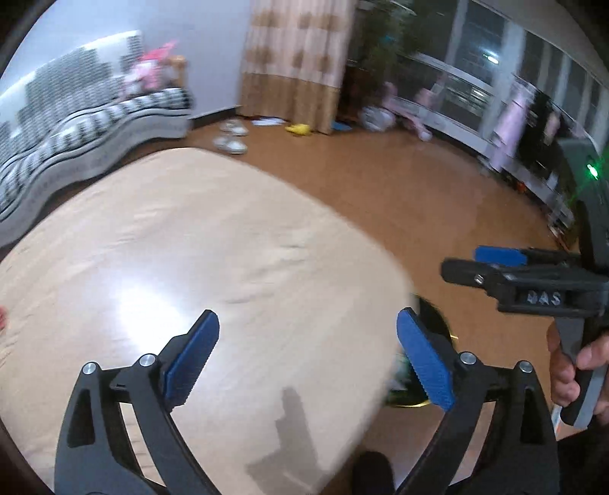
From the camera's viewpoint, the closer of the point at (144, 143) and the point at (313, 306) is the point at (313, 306).
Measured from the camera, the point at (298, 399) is 14.2 centimeters away.
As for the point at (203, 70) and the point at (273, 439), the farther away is the point at (203, 70).
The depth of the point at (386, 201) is 114.4 centimeters.
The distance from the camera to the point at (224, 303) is 18.9 centimeters.
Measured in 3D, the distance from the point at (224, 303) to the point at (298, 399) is 10.1 centimeters.
